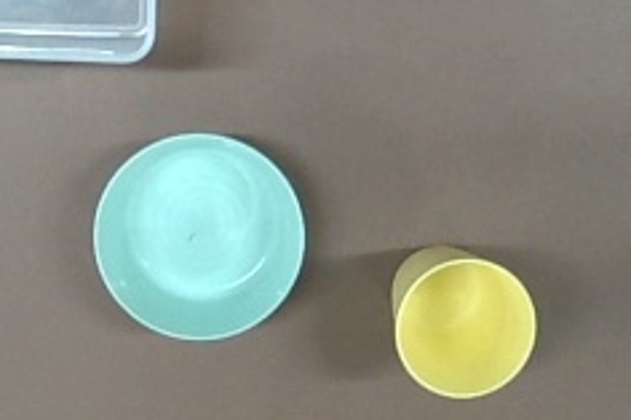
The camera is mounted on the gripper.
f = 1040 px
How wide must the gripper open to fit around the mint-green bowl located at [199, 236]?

125 mm.

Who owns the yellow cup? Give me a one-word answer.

Unknown

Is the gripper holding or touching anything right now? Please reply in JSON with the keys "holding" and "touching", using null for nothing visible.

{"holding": null, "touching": null}

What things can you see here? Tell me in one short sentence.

I can see a mint-green bowl, a yellow cup and the corner of a clear plastic container on a brown surface.

